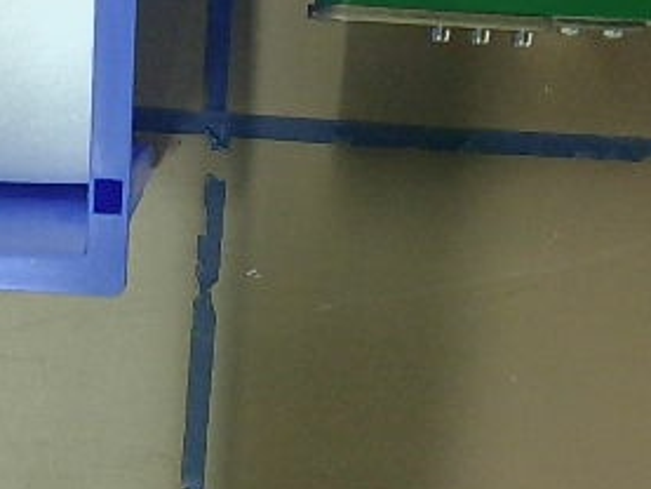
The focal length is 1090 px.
closer: the spot at (490, 1) or the spot at (92, 255): the spot at (92, 255)
depth reading for the spot at (588, 43): 44.9 cm
distance the spot at (396, 257) to the spot at (588, 43): 11.5 cm
measured depth of the spot at (269, 283): 45.4 cm
distance camera to the spot at (616, 175): 46.0 cm
estimated depth of the spot at (290, 24): 43.7 cm
the spot at (396, 257) observed depth: 45.7 cm
direct distance the spot at (92, 255)–the spot at (616, 175): 24.0 cm
